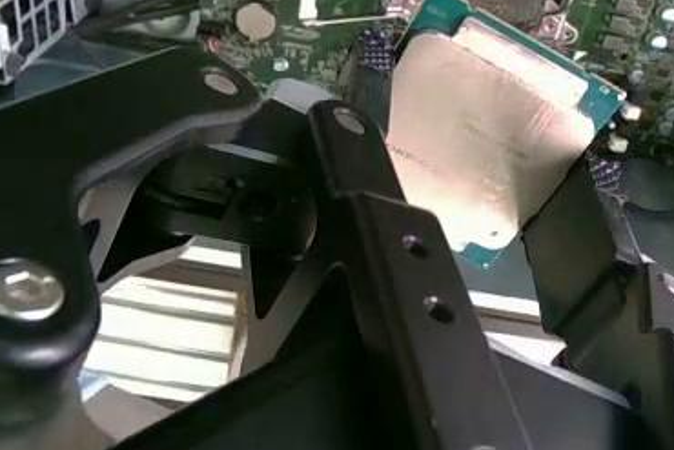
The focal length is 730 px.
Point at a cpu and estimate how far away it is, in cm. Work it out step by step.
Location: (492, 122)
Edges: (392, 79), (559, 183)
Apparent size = √((559 − 392)² + (183 − 79)²) = 197 px
True size ≈ 4.0 cm
Distance from the camera = focal length × true size ÷ apparent size = 730 × 4.0 ÷ 197 = 14.8 cm
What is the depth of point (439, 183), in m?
0.146
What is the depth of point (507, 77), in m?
0.138
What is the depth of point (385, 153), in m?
0.108
